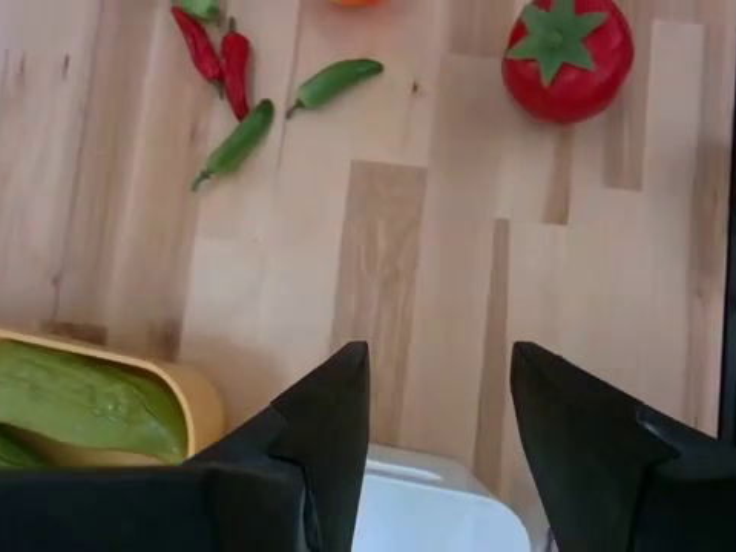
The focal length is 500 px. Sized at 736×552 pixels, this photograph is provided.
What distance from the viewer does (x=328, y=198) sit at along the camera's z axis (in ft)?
0.990

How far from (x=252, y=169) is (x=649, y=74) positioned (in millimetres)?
253

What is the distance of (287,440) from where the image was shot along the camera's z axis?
0.214 feet

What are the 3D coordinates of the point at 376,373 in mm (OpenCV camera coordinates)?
(5, 57, 292)

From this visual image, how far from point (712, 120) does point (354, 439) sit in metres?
0.326

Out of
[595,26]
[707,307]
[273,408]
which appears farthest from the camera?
[707,307]

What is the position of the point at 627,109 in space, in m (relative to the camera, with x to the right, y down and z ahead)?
(0.161, -0.103, 0.298)

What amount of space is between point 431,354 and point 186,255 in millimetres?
158

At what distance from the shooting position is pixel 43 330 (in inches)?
11.95

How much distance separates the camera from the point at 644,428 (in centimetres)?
6.5

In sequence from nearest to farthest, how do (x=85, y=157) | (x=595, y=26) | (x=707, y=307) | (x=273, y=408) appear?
(x=273, y=408), (x=595, y=26), (x=707, y=307), (x=85, y=157)

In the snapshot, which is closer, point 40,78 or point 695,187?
point 695,187

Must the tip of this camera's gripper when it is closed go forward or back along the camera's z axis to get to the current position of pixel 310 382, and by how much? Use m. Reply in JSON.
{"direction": "back", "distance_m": 0.023}

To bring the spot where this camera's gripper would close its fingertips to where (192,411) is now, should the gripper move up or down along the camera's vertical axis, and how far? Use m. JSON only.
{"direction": "down", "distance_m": 0.040}

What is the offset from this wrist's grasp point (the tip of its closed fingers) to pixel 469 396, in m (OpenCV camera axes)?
(0.044, 0.051, 0.180)

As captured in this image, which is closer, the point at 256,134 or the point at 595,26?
the point at 595,26

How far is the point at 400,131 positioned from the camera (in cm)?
30.3

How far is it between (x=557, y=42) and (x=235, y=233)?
205 mm

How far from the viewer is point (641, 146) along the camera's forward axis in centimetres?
29.6

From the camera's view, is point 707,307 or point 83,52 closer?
point 707,307

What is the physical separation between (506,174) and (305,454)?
0.267 m

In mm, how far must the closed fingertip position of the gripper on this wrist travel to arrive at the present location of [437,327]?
186

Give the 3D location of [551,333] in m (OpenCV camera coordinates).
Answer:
(0.109, 0.034, 0.289)

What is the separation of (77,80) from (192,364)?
0.621 feet

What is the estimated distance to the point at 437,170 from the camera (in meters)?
0.300

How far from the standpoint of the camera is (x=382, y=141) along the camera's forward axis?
303mm

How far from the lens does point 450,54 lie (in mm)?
306
